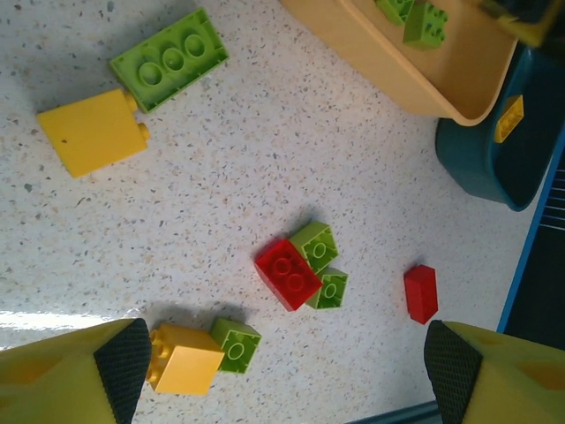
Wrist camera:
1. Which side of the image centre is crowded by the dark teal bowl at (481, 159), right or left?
Right
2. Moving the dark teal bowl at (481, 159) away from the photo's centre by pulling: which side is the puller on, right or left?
Right
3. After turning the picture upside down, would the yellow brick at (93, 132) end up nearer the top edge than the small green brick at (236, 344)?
No
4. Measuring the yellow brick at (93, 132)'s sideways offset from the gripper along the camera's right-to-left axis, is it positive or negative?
Positive
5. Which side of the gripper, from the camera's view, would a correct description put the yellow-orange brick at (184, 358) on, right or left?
Left
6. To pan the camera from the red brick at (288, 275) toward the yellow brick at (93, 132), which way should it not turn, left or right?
Right
